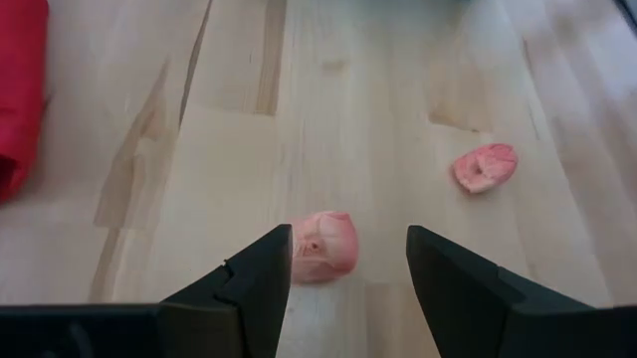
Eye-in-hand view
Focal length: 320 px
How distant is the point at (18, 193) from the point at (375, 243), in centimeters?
That's roughly 14.8 cm.

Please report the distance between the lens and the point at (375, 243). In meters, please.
0.152 m from the camera.

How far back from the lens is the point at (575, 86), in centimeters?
Around 25.8 cm.

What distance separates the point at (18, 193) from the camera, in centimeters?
That's 12.4 cm.

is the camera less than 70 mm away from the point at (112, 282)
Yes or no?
No

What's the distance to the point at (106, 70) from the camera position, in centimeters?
Roughly 15.9 cm.

